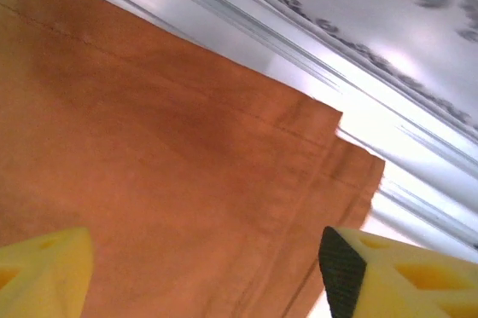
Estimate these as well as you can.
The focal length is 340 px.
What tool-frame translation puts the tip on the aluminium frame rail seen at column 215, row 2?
0.4 cm right, 5.0 cm up, 11.5 cm forward
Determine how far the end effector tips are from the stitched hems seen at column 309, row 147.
Approximately 8.6 cm
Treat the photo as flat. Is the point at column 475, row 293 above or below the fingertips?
Below
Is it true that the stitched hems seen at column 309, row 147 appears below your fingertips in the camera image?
No
